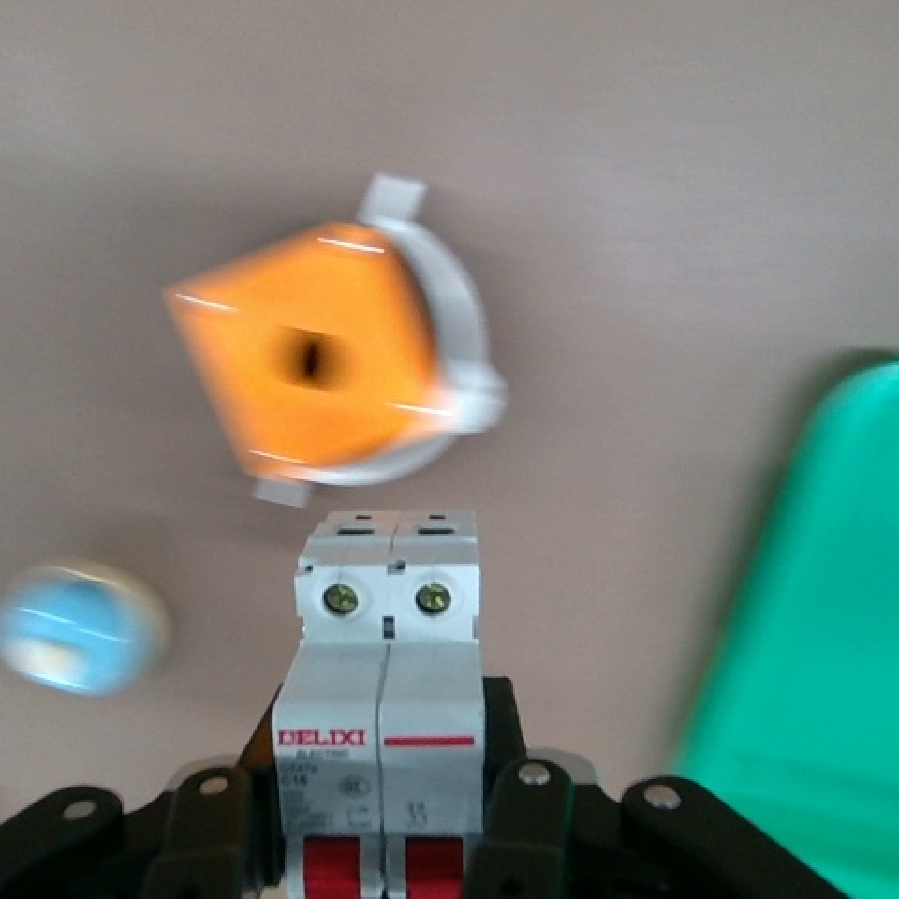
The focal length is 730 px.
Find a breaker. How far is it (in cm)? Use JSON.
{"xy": [381, 710], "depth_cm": 12.8}
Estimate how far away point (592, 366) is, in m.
0.324
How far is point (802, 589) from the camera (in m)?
0.344
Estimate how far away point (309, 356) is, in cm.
27.7
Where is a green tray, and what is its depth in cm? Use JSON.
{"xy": [862, 725], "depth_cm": 36.4}
